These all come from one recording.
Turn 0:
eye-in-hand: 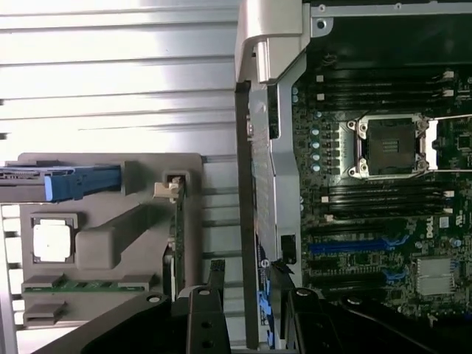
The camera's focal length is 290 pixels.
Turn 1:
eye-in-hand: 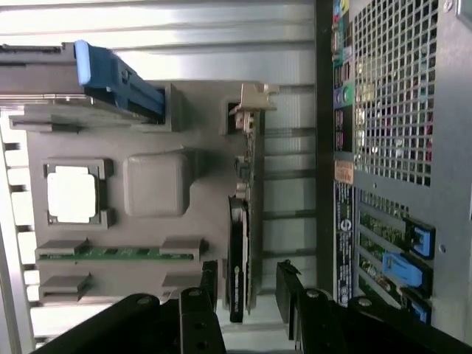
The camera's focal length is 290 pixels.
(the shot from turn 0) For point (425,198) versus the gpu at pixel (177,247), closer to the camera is the gpu at pixel (177,247).
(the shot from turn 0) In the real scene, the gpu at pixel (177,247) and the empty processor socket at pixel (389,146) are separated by 0.266 m, point to point.
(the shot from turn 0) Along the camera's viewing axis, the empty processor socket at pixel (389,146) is 0.340 m out.
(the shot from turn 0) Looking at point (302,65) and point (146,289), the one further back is point (146,289).
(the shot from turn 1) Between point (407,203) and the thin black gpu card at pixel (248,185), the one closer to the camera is point (407,203).
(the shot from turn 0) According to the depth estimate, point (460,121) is 0.341 m from the camera.
